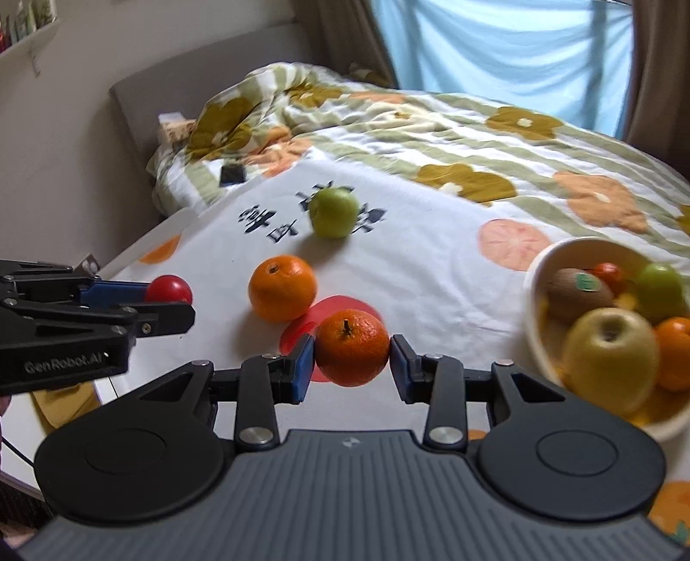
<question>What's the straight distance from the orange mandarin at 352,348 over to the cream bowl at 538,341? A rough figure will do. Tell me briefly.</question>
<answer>I get 14 cm.</answer>
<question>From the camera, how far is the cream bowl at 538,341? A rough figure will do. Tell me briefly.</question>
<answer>It's about 18 cm away.</answer>
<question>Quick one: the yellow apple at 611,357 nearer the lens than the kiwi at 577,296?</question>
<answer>Yes</answer>
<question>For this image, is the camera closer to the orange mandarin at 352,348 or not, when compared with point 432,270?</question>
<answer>Yes</answer>
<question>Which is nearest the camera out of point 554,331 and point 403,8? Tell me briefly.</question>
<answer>It looks like point 554,331 is nearer.</answer>
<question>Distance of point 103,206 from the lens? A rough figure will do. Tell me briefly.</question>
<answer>The depth is 101 cm.</answer>
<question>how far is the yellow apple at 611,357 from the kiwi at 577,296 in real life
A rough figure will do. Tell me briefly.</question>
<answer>roughly 7 cm</answer>
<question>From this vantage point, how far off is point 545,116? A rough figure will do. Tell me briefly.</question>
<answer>Somewhere near 88 cm.</answer>
